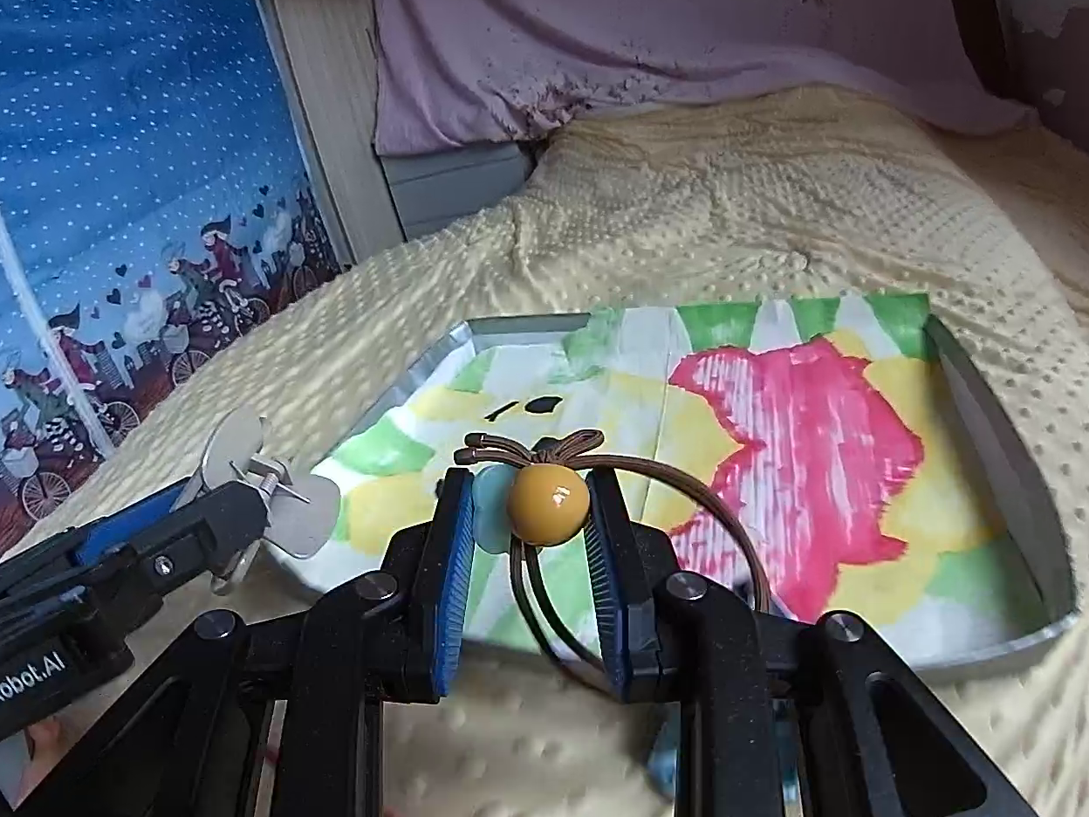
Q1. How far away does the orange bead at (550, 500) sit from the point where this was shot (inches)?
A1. 4 inches

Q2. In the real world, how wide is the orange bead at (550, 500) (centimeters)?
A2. 2 centimeters

